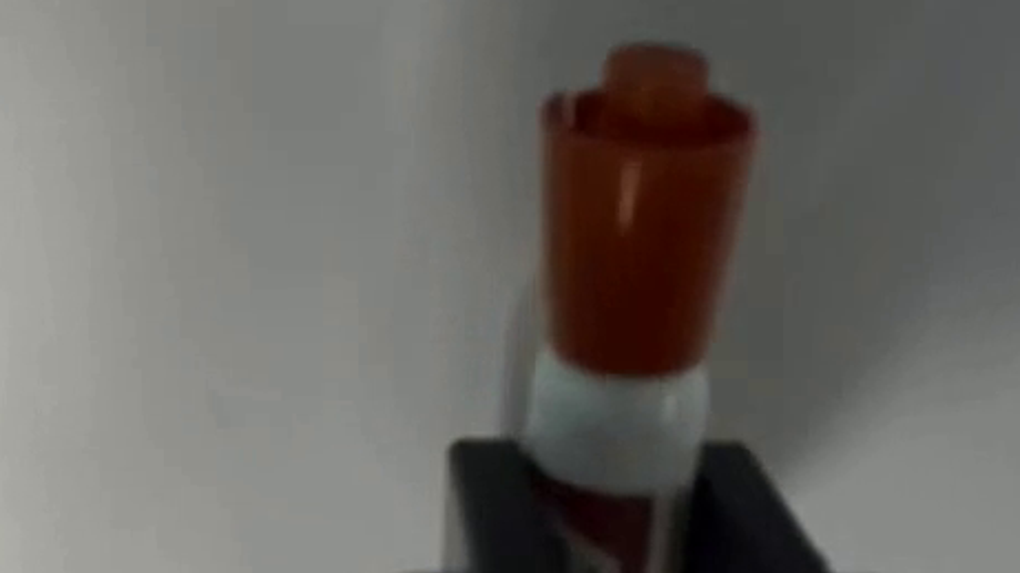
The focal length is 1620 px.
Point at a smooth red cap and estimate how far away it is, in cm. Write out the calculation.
Pixel: (647, 136)
Endpoints: (649, 45), (649, 374)
Size in the image = 374 - 45 = 329 px
True size ~ 3.0 cm
Depth = focal length * true size / size in the image = 1620 * 3.0 / 329 = 14.8 cm
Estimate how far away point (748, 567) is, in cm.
13.9
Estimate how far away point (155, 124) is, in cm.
17.6
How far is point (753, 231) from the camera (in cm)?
18.0
